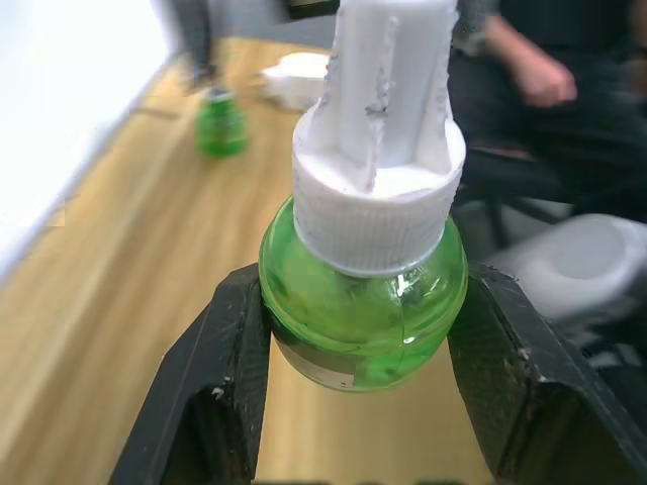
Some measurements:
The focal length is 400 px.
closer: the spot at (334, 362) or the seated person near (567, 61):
the spot at (334, 362)
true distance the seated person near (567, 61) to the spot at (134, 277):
94.2 centimetres
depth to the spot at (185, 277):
25.5 centimetres
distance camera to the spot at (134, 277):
25.1 centimetres
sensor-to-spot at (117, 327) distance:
22.7 centimetres
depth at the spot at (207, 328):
6.7 centimetres
